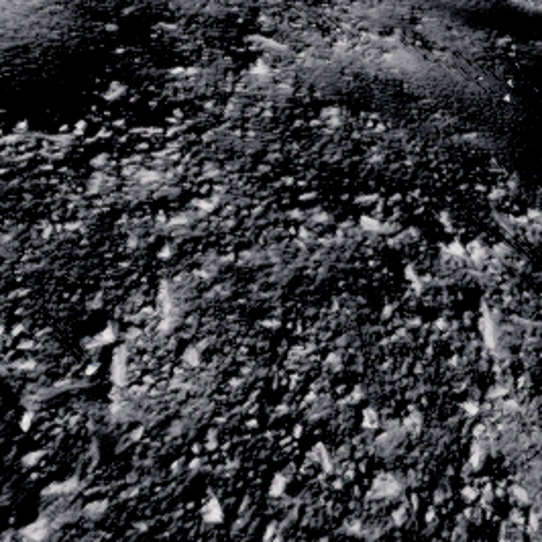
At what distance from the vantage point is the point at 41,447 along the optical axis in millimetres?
1247

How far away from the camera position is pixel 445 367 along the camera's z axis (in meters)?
1.79

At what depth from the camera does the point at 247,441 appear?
1.43 m

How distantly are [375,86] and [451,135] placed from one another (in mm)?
393

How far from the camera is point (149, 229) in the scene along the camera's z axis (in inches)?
68.0

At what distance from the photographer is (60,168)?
175 cm

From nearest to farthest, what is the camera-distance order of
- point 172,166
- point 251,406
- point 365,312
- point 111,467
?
point 111,467, point 251,406, point 365,312, point 172,166

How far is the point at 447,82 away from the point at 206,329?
87.2 inches

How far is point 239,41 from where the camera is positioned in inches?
104

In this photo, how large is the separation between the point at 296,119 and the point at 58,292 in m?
1.27

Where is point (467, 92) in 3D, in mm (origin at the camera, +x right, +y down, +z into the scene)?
(960, -897, 3209)

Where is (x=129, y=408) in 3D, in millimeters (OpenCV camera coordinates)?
(-294, 270, 1366)

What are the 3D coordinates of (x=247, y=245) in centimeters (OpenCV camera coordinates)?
(-7, -8, 183)

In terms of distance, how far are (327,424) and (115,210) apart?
76cm

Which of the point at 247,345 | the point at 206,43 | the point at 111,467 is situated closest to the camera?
the point at 111,467

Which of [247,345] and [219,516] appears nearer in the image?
[219,516]

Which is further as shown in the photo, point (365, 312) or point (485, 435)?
point (365, 312)

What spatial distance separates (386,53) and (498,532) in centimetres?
231

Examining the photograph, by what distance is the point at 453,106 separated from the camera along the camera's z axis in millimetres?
3021

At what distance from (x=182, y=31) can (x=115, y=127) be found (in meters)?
0.77

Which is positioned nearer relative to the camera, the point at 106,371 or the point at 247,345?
the point at 106,371

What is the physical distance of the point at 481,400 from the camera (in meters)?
1.76

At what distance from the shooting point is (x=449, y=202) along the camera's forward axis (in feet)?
7.85
